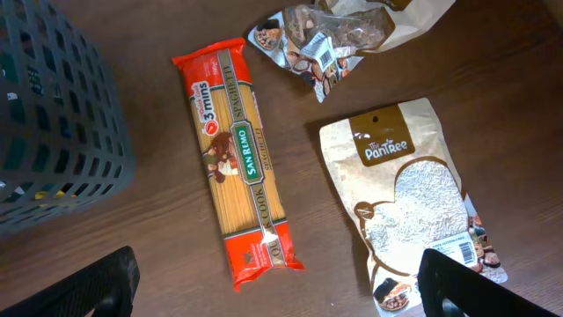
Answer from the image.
Compared with point x=22, y=160, point x=150, y=80 is farther from the lens by 209mm.
Compared with point x=59, y=65, point x=171, y=126 is farther from the lens by 127mm.
Compared with point x=269, y=233, point x=182, y=202 is farther from the lens by 52mm.
